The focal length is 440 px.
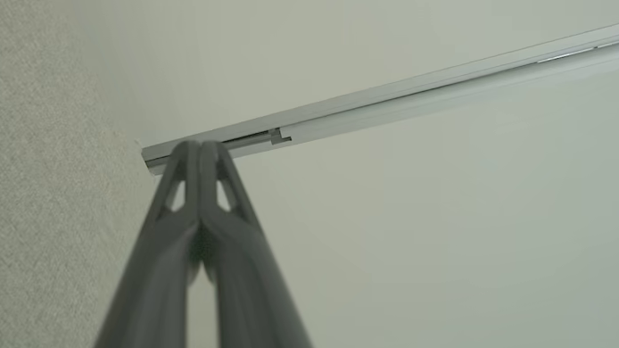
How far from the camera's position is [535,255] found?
82.5 centimetres

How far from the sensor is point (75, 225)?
0.853 ft

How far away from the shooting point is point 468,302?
2.866 feet

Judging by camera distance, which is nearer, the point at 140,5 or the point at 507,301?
the point at 140,5

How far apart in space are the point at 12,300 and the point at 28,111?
0.111 meters

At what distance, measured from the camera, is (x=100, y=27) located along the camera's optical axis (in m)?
0.589

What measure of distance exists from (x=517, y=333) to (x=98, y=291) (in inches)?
32.75

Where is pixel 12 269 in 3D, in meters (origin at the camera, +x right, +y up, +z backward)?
(-0.148, -0.050, -0.200)

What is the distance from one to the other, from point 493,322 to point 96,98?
81.3cm

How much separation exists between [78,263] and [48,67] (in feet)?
0.444

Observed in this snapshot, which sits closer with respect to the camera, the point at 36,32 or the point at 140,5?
the point at 36,32

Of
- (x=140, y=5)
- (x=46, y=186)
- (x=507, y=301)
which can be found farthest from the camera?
(x=507, y=301)

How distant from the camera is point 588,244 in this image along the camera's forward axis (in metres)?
0.818

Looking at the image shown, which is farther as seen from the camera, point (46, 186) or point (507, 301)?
point (507, 301)

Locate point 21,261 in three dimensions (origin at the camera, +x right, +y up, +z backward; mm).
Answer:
(-149, -47, -208)

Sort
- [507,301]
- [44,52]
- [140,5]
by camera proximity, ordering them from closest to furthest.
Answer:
[44,52] < [140,5] < [507,301]

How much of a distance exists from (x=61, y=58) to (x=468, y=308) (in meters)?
0.812

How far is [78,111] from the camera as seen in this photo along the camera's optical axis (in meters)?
0.295

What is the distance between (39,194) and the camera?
23.0 centimetres

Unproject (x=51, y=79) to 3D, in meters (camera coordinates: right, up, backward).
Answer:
(-0.176, 0.064, -0.268)

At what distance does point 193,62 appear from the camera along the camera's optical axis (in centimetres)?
64.8

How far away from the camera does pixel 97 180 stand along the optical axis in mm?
301

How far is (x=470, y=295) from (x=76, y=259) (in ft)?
2.480
